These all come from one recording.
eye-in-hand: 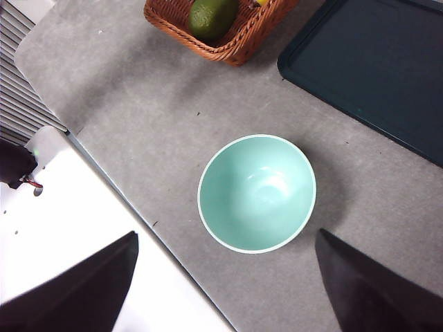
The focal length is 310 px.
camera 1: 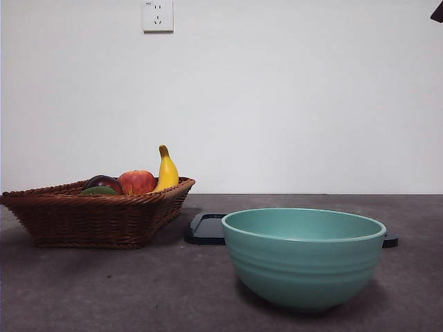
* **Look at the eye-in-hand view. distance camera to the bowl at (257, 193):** 35.7 centimetres
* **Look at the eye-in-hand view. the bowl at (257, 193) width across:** 11.7 centimetres
